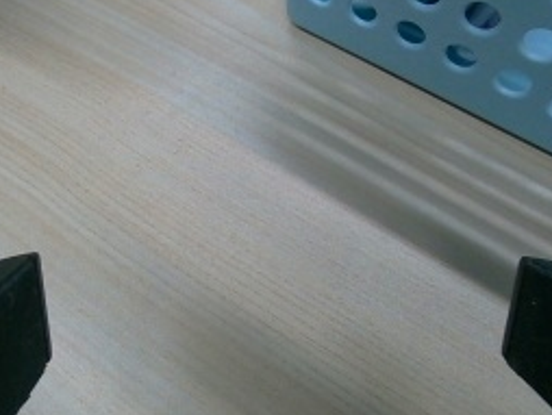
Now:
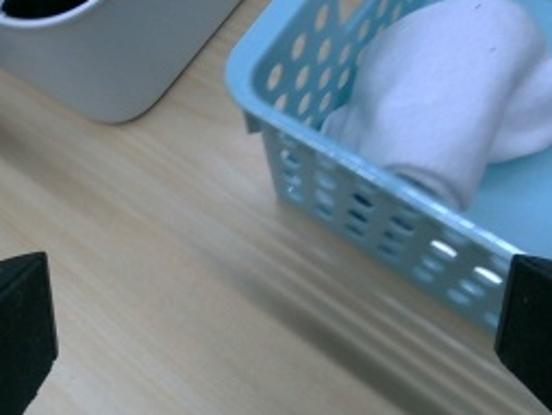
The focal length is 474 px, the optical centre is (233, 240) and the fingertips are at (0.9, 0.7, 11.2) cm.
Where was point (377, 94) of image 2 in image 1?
out of view
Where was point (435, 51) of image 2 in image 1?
out of view
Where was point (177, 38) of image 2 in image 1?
out of view
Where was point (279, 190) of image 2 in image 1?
[292, 10]
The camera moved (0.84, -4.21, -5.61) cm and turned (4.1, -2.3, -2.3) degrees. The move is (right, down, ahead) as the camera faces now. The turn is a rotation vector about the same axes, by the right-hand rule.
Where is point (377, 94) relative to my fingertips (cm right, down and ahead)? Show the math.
Match in image 1: out of view, so can't triangulate
Depth ~ 17.2 cm
Right of the camera = (x - centre x) * depth / focal length = (377 - 233) * 17.2 / 474 = 5.2 cm
Down from the camera = (y - centre y) * depth / focal length = (94 - 240) * 17.2 / 474 = -5.3 cm
From the fingertips = (right, down, depth) - fingertips = (5.2, -5.3, 17.2) - (0.9, 0.7, 11.2) = (4.3, -6.0, 6.0) cm
If I closed now, would that point be between the fingertips? no
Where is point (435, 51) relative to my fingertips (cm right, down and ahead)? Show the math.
Match in image 1: out of view, so can't triangulate
Depth ~ 16.5 cm
Right of the camera = (x - centre x) * depth / focal length = (435 - 233) * 16.5 / 474 = 7.0 cm
Down from the camera = (y - centre y) * depth / focal length = (51 - 240) * 16.5 / 474 = -6.6 cm
From the fingertips = (right, down, depth) - fingertips = (7.0, -6.6, 16.5) - (0.9, 0.7, 11.2) = (6.1, -7.3, 5.3) cm
If I closed now, would that point be between the fingertips? no
